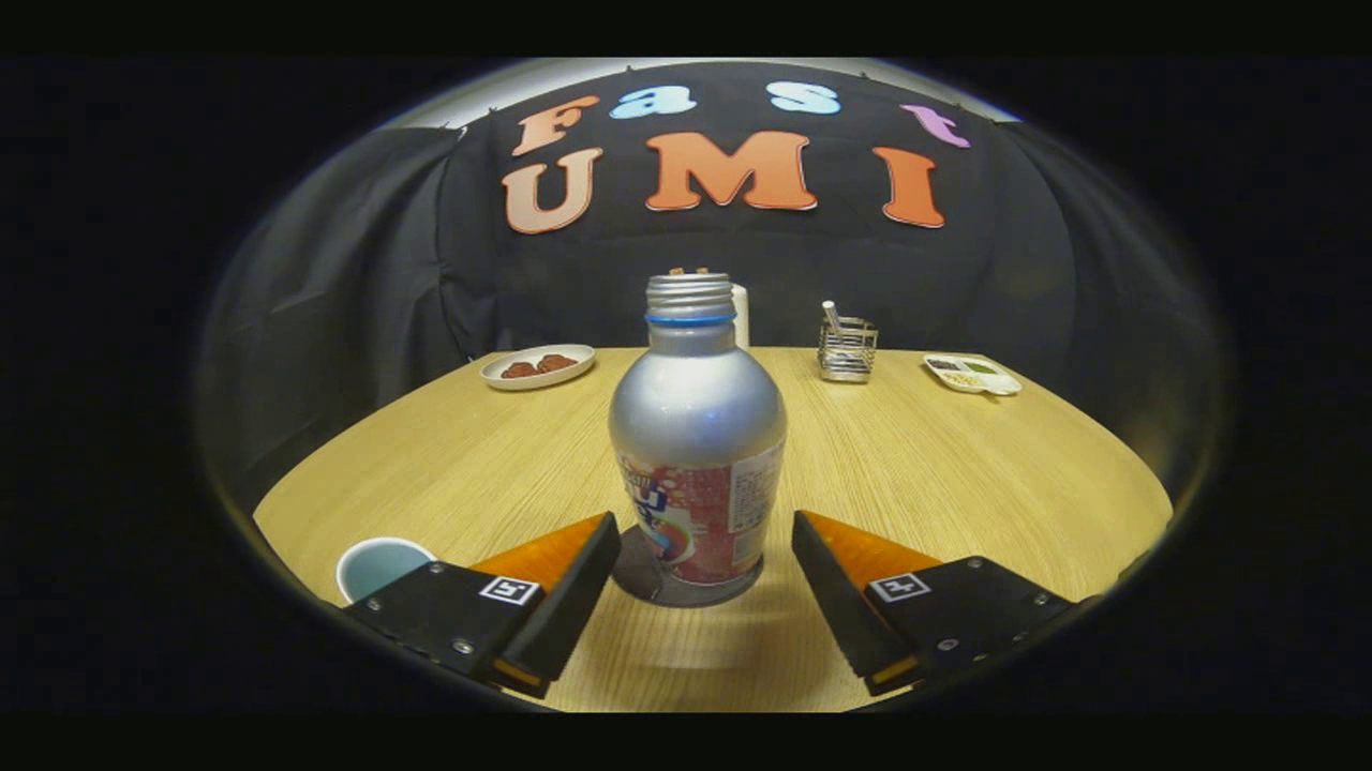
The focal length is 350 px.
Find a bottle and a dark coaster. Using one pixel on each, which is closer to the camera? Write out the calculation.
Bottle: at (697, 439), depth ≈ 11.4 cm
Dark coaster: at (643, 578), depth ≈ 18.3 cm
Compare the depths: 11.4 < 18.3
Answer: bottle
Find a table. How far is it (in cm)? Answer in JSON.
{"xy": [965, 482], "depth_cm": 23.7}
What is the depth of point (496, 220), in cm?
77.8
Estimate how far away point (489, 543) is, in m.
0.20
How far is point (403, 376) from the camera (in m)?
0.67
